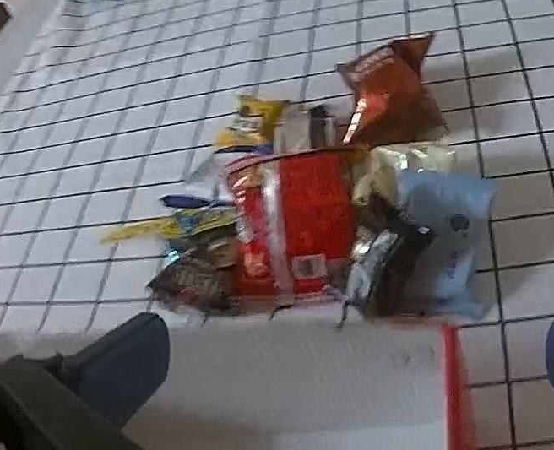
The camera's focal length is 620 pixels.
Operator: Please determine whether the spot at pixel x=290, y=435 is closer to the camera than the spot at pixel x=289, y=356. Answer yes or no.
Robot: No
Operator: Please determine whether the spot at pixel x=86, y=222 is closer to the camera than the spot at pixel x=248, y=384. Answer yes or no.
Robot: No
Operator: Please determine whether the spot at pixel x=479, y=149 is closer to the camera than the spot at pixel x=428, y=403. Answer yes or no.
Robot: No
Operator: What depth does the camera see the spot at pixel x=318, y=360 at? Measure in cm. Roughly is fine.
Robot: Close to 28cm.
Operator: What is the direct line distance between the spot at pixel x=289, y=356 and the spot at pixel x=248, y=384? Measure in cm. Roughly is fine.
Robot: Roughly 4cm in a straight line.
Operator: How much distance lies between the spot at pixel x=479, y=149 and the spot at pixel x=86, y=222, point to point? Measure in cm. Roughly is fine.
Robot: Estimated: 32cm.
